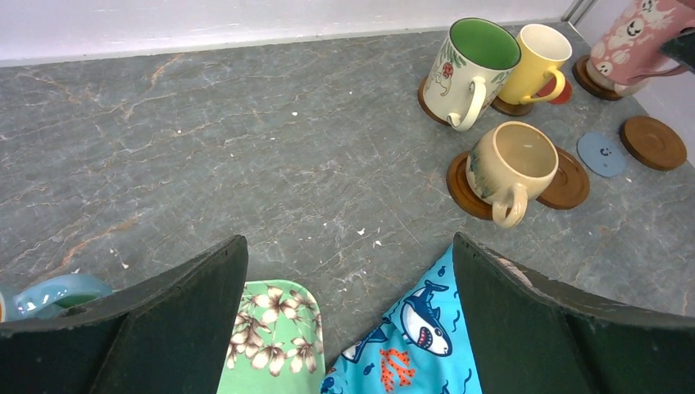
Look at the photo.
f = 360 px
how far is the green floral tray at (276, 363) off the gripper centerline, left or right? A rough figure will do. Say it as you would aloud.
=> left: eight centimetres
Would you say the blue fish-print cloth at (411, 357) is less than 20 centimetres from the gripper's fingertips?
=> nope
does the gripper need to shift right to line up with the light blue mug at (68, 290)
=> nope
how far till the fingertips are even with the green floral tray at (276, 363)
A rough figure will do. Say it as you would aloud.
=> two centimetres
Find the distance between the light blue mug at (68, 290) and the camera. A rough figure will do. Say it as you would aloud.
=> twenty-seven centimetres
